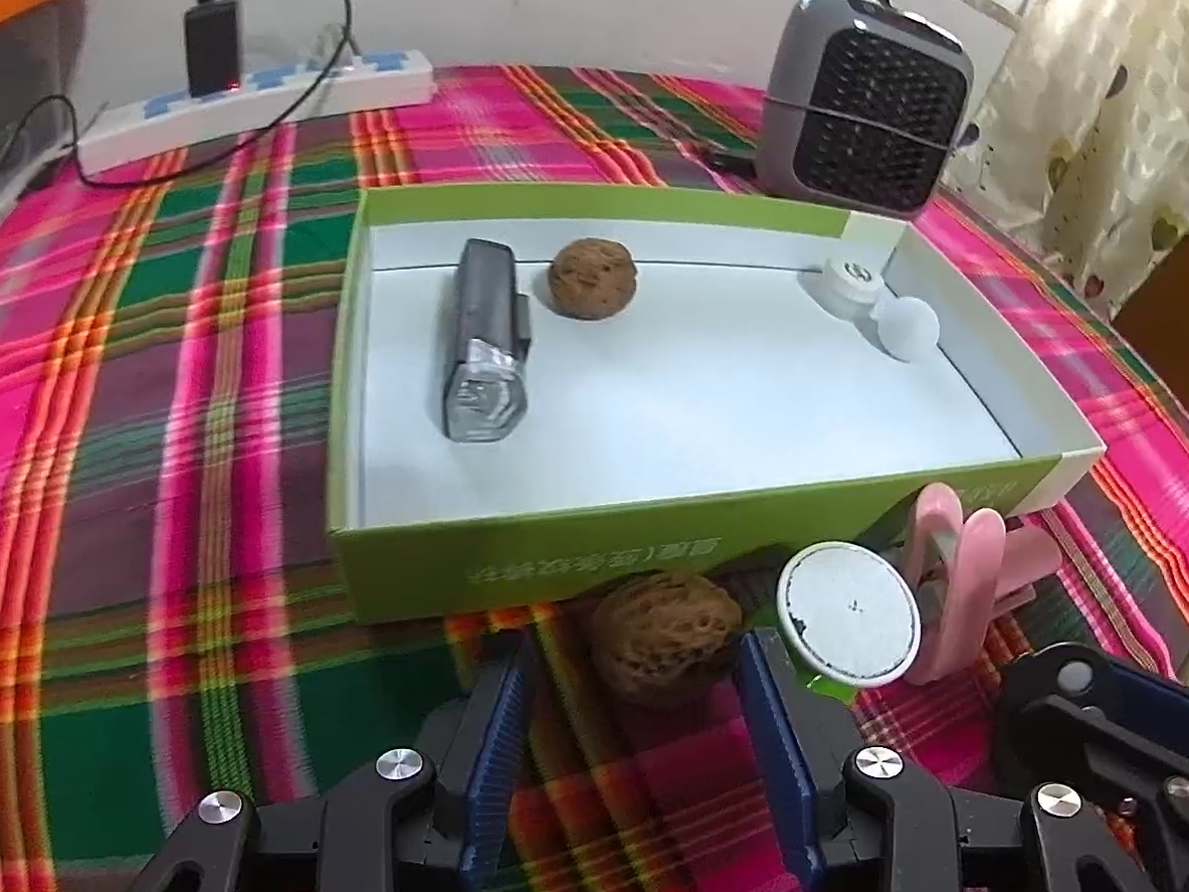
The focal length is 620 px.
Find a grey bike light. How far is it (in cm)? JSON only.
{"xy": [483, 342], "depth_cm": 15.0}
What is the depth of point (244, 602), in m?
0.124
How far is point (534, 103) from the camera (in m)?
0.369
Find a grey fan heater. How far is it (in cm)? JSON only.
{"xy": [868, 101], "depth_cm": 26.5}
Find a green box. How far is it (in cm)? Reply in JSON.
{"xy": [597, 568], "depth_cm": 13.4}
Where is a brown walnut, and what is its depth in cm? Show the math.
Location: (664, 636)
Edges: (597, 672), (721, 587)
Span in pixels = sqrt((721 - 597)**2 + (672 - 587)**2) = 150 px
Actual span ~ 3.0 cm
Distance from the camera = focal length * actual span / span in pixels = 620 * 3.0 / 150 = 12.4 cm
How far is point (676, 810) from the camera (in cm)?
11.7
